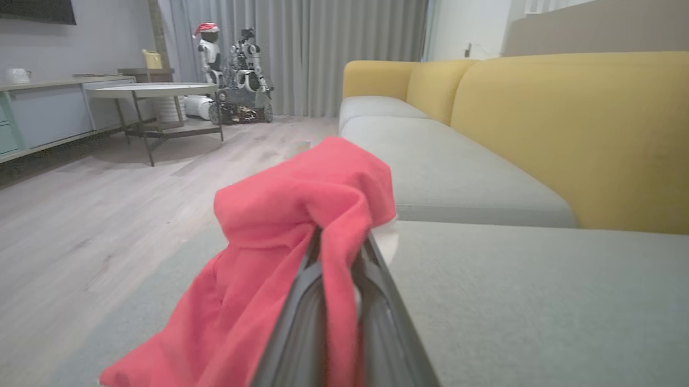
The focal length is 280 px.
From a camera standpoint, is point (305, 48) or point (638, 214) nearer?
point (638, 214)

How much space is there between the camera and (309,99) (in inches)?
143.45

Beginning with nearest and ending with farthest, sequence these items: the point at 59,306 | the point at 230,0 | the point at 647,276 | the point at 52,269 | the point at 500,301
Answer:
1. the point at 500,301
2. the point at 647,276
3. the point at 59,306
4. the point at 52,269
5. the point at 230,0

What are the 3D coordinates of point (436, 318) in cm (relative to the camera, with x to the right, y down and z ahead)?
(9.0, 12.3, 26.7)

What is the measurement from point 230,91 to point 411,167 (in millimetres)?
2890

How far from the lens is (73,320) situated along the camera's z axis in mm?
682

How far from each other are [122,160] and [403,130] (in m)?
1.844

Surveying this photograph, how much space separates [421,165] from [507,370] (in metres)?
0.576

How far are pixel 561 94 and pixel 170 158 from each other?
6.974ft

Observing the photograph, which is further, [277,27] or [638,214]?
[277,27]

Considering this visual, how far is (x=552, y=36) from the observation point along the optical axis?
123.4 cm

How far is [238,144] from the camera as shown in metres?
2.300

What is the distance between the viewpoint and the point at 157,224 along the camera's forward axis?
3.673 feet

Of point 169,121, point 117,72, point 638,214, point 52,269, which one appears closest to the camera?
point 638,214

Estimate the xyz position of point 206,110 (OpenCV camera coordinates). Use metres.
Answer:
(-1.498, -0.912, 3.018)

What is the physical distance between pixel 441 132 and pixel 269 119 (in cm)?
249.5

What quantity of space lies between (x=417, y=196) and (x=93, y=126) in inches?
93.68

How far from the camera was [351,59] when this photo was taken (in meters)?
3.455

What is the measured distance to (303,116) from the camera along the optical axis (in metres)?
3.692

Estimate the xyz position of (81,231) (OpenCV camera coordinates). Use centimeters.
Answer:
(-104.2, 15.1, 104.6)

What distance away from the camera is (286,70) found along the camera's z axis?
3.501 metres

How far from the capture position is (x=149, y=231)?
107.2 centimetres

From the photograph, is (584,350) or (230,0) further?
(230,0)
